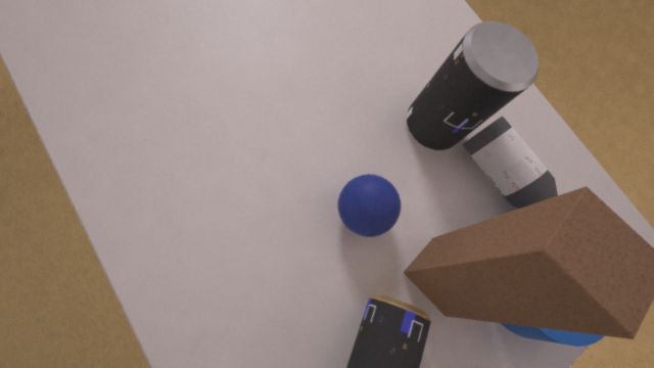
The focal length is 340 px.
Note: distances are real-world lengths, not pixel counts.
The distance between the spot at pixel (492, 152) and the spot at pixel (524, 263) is 0.187 m.
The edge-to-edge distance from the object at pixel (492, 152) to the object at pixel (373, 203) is 0.105 m.
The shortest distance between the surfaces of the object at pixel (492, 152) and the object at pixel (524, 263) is 0.082 m.
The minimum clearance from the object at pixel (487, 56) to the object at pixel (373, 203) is 0.074 m.
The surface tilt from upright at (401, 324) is 79 degrees.
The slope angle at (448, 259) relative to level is 90 degrees.
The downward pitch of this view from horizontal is 69 degrees.
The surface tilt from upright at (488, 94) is 0 degrees.
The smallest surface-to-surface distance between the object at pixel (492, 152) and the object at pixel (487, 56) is 0.004 m.
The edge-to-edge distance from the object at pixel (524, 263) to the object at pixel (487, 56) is 0.095 m.
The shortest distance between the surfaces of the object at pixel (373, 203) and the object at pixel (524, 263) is 0.040 m.
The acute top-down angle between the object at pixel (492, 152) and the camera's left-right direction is 55 degrees.
